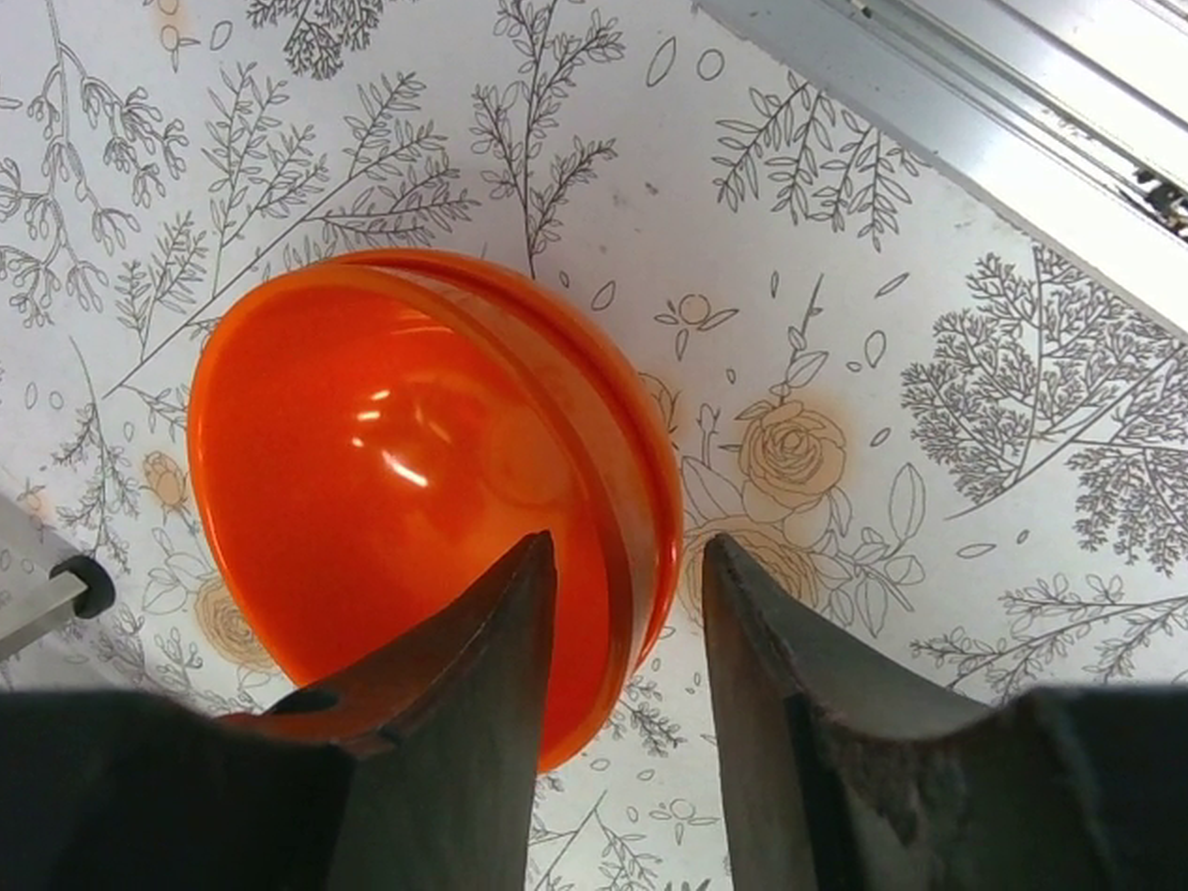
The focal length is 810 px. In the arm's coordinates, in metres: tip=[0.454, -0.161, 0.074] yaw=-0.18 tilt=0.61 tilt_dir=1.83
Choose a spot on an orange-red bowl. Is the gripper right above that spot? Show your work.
Orange-red bowl: pixel (426, 422)
Going straight down, the gripper lands at: (626, 549)
Error right in the image: about -0.060 m
Error up in the image: about 0.010 m
Image right, in the arm's axes = (cos(yaw), sin(yaw)) = (cos(-0.18), sin(-0.18)) = (0.984, -0.179)
Image up, in the arm's axes = (-sin(yaw), cos(yaw)) = (0.179, 0.984)
Move = error right * image right + error up * image up = -0.060 * (0.984, -0.179) + 0.010 * (0.179, 0.984) = (-0.057, 0.021) m
Target = tip + move = (0.454, -0.161) + (-0.057, 0.021) = (0.397, -0.140) m
Distance to move = sqrt((-0.057)^2 + 0.021^2) = 0.061 m
Lined up (within 0.02 m)? 0.061 >= 0.02, so no
